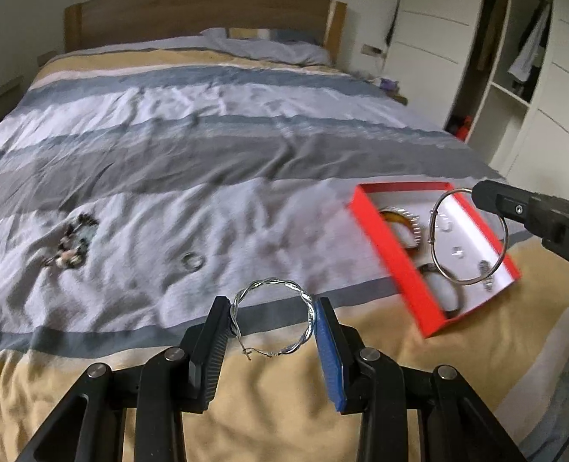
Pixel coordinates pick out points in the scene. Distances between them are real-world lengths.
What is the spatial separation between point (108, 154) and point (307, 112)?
0.47 meters

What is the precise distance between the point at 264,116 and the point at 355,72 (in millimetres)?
1680

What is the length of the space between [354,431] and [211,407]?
0.340 feet

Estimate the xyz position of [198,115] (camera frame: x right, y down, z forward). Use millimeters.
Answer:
(-181, -249, 507)

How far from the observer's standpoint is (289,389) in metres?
0.17

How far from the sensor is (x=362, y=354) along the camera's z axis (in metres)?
0.07

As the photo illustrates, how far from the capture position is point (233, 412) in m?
0.15

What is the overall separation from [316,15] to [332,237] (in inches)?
70.71

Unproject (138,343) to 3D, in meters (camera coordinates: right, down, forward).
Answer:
(-0.117, 0.091, 0.176)

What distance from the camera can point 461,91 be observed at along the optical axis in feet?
4.07

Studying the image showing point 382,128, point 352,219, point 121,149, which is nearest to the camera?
point 352,219

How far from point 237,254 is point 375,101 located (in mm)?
888

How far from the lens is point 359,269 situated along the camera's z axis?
276 mm

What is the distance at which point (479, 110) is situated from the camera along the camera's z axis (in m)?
1.18

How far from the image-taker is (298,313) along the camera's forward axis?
22.5 centimetres

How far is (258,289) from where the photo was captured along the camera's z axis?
0.23 metres

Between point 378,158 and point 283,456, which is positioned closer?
point 283,456

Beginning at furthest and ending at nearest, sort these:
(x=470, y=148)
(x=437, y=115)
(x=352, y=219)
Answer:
(x=437, y=115) → (x=470, y=148) → (x=352, y=219)

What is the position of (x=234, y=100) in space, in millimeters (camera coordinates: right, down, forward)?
(-126, -338, 617)

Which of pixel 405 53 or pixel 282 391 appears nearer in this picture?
pixel 282 391

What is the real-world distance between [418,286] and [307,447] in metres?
0.18

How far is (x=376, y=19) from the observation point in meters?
1.47

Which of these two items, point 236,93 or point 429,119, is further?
point 429,119
